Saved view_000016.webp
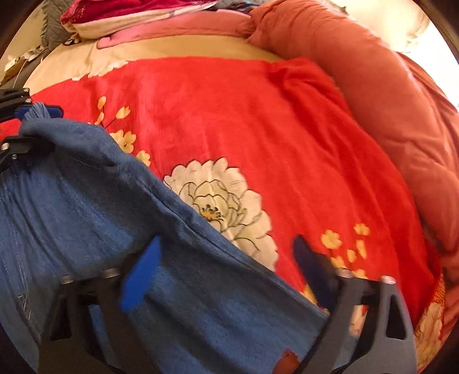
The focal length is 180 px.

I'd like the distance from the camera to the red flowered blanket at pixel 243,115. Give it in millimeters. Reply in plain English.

199mm or so.

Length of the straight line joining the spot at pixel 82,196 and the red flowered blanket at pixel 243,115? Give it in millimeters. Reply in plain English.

About 187mm apart.

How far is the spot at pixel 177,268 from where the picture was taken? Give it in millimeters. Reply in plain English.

99mm from the camera.

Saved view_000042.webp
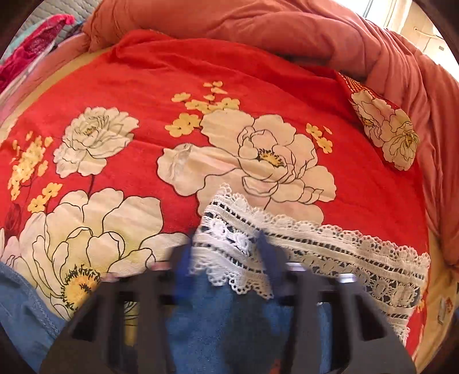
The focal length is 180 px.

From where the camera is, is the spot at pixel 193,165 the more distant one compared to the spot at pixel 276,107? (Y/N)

N

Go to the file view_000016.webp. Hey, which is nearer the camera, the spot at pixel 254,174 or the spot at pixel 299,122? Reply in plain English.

The spot at pixel 254,174, I think.

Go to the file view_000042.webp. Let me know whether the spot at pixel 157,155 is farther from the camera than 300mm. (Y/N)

N

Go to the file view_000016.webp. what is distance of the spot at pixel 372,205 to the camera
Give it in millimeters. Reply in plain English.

Around 178mm.

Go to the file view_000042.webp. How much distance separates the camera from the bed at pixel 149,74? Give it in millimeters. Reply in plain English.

Maybe 228mm.

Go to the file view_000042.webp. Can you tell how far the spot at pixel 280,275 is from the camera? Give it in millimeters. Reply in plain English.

I'd estimate 71mm.

